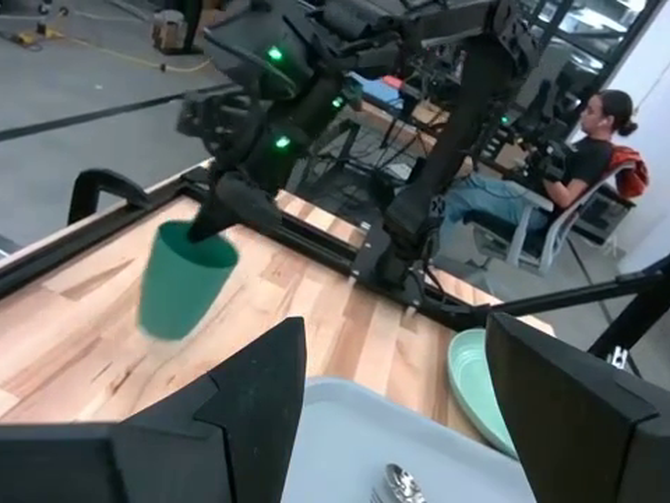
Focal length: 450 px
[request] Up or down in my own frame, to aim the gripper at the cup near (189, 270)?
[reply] Down.
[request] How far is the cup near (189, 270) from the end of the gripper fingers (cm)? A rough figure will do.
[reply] 35 centimetres.
